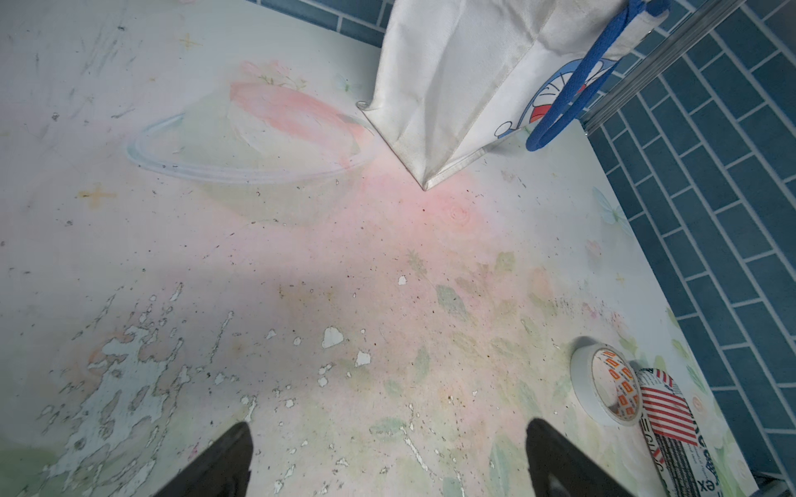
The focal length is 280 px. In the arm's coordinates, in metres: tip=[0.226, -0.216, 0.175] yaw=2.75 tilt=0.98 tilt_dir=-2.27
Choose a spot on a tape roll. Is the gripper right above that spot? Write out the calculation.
Tape roll: pixel (603, 377)
Going straight down, the gripper lands at: (308, 414)
Gap right in the image ≈ 0.391 m
Gap up in the image ≈ 0.037 m
Image right, in the arm's axes = (cos(yaw), sin(yaw)) = (cos(2.75), sin(2.75)) = (-0.924, 0.382)
Image up, in the arm's axes = (-sin(yaw), cos(yaw)) = (-0.382, -0.924)
Move = gap right × image right + gap up × image up = 0.391 × (-0.924, 0.382) + 0.037 × (-0.382, -0.924) = (-0.375, 0.115) m
New position = tip + move = (0.226, -0.216) + (-0.375, 0.115) = (-0.149, -0.101) m
Distance to move = √((-0.375)² + 0.115²) = 0.392 m
Lined up (within 0.02 m)? 0.392 ≥ 0.02, so no
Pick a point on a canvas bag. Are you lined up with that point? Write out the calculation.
Canvas bag: pixel (479, 63)
Going straight down, the gripper lands at: (308, 414)
Gap right in the image ≈ 0.112 m
Gap up in the image ≈ 0.299 m
Image right, in the arm's axes = (cos(yaw), sin(yaw)) = (cos(2.75), sin(2.75)) = (-0.924, 0.382)
Image up, in the arm's axes = (-sin(yaw), cos(yaw)) = (-0.382, -0.924)
Move = gap right × image right + gap up × image up = 0.112 × (-0.924, 0.382) + 0.299 × (-0.382, -0.924) = (-0.218, -0.233) m
New position = tip + move = (0.226, -0.216) + (-0.218, -0.233) = (0.008, -0.449) m
Distance to move = √((-0.218)² + (-0.233)²) = 0.319 m
Lined up (within 0.02 m)? 0.319 ≥ 0.02, so no
